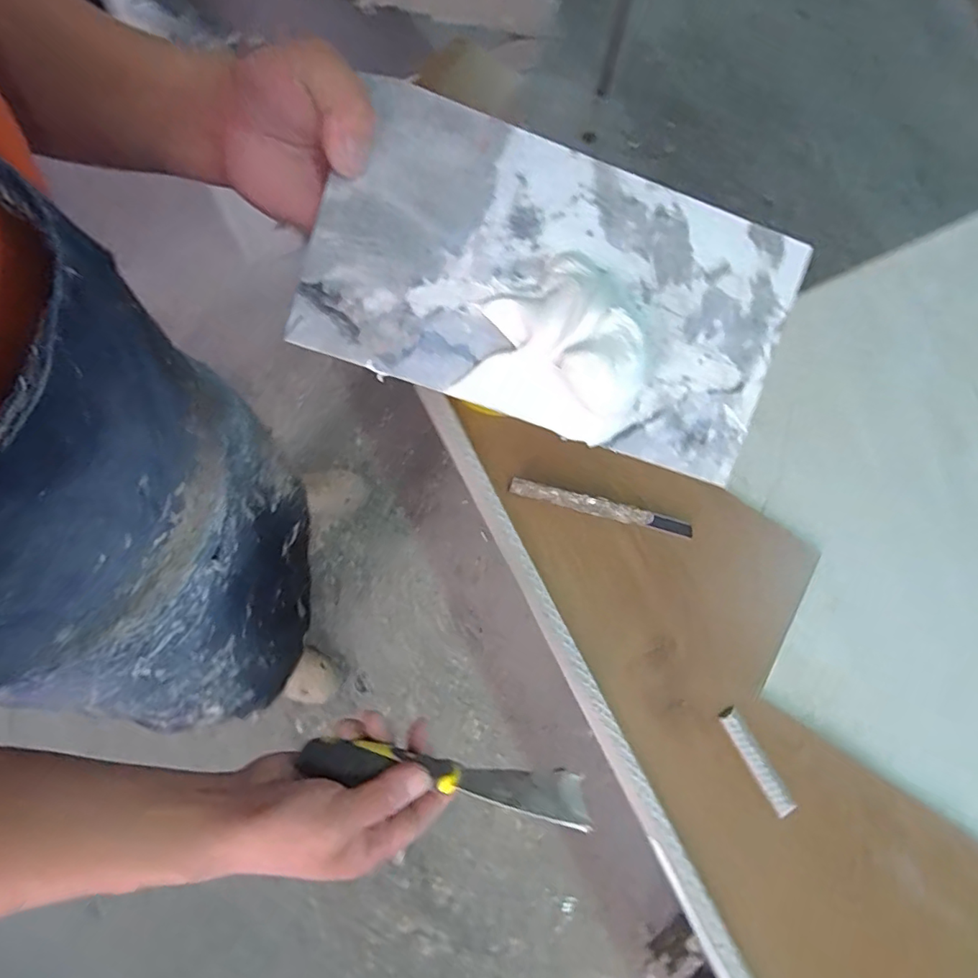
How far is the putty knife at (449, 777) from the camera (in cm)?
37.4
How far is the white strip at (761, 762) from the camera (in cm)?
49.0
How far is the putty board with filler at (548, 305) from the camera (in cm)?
30.2
